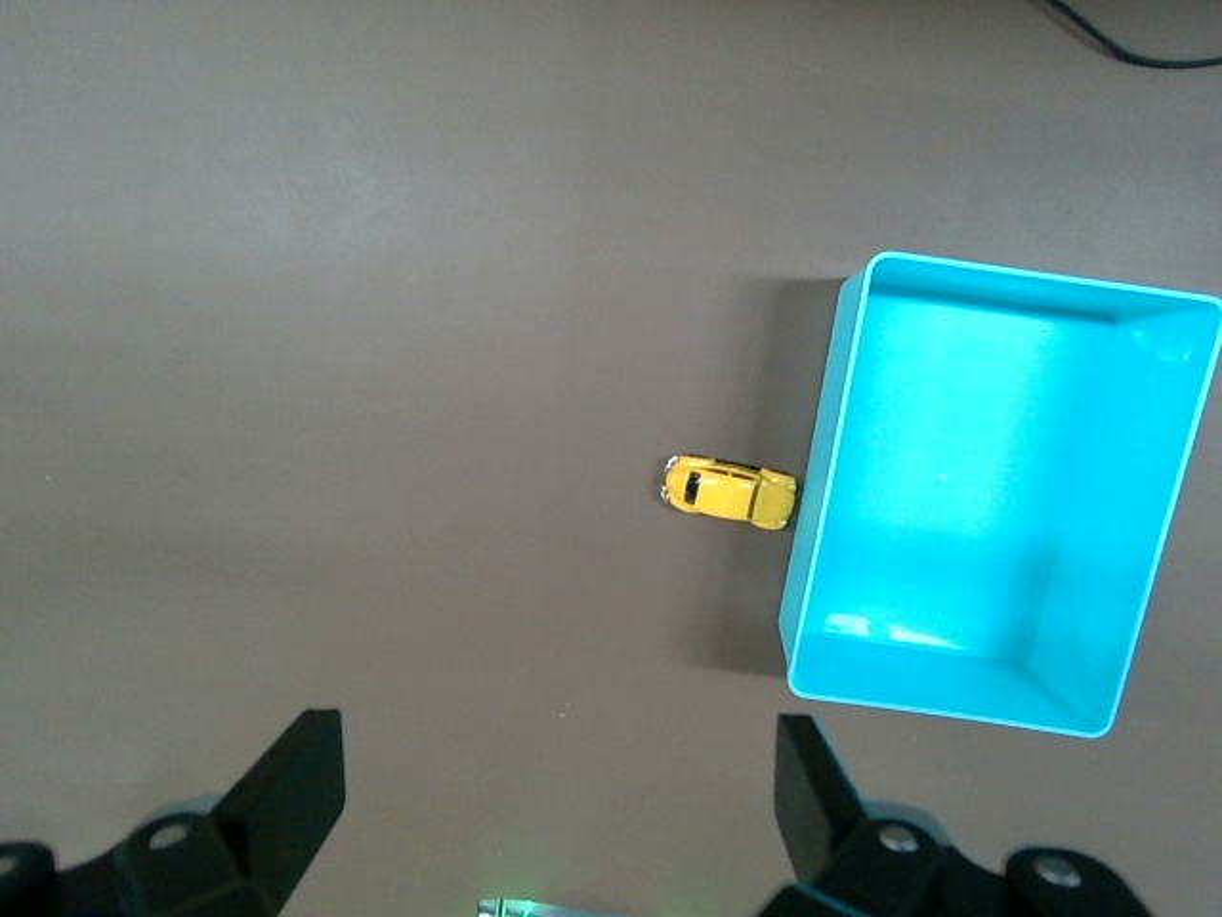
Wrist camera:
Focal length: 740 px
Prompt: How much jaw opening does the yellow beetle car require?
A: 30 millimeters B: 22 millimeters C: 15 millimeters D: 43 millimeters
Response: D

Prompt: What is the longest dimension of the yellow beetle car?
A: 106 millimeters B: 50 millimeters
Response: A

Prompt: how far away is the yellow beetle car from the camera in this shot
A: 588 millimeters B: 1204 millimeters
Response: A

